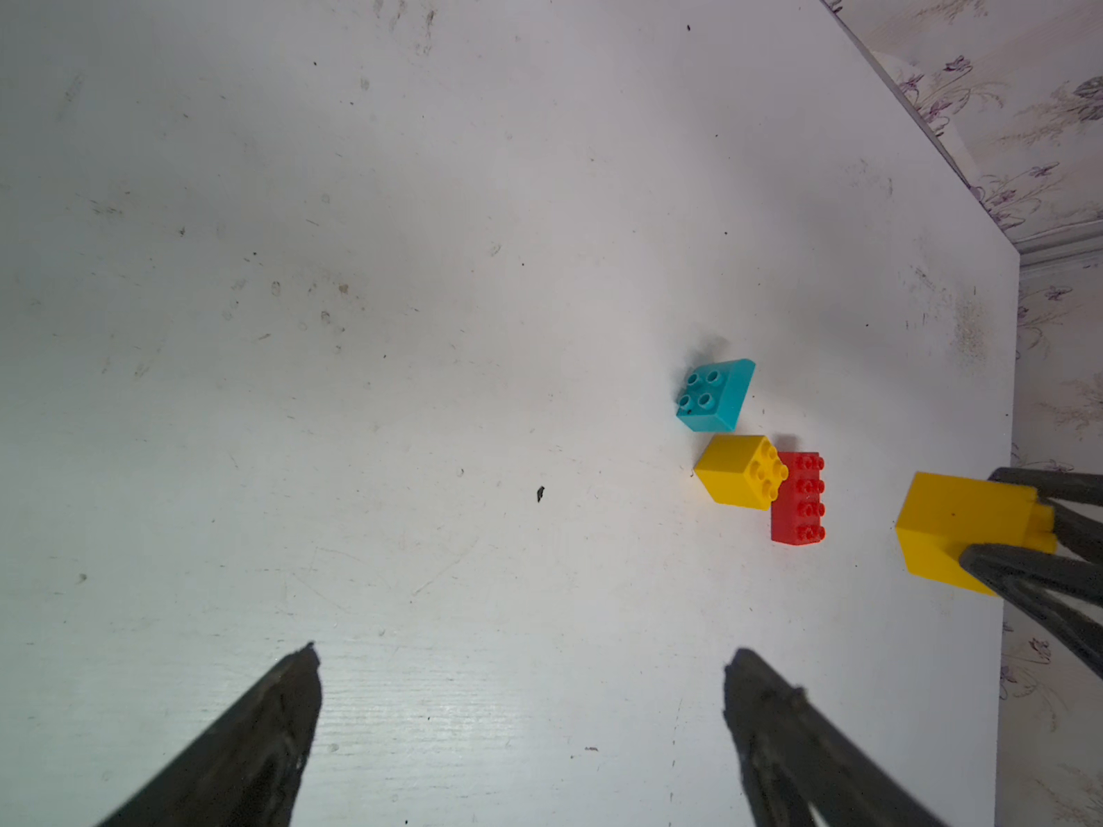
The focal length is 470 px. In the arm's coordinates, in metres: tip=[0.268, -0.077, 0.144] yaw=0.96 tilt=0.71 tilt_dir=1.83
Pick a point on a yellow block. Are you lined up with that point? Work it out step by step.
Yellow block: pixel (958, 513)
Going straight down, the gripper lands at: (377, 542)
Gap right in the picture ≈ 0.200 m
Gap up in the picture ≈ 0.016 m
Picture right, in the arm's axes = (cos(yaw), sin(yaw)) = (cos(0.96), sin(0.96)) = (0.574, 0.819)
Picture up, in the arm's axes = (-sin(yaw), cos(yaw)) = (-0.819, 0.574)
Move = gap right × picture right + gap up × picture up = 0.200 × (0.574, 0.819) + 0.016 × (-0.819, 0.574) = (0.102, 0.173) m
Target = tip + move = (0.268, -0.077) + (0.102, 0.173) = (0.370, 0.096) m
Length of the move = √(0.102² + 0.173²) = 0.201 m
Lined up (within 0.02 m)? 0.201 ≥ 0.02, so no
